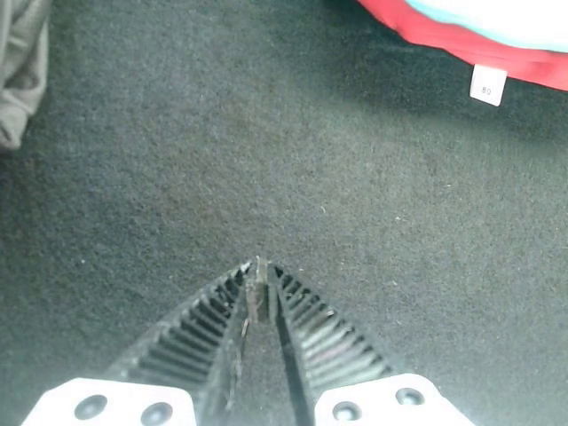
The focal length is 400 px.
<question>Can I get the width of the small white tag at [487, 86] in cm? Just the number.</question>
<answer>1.6</answer>
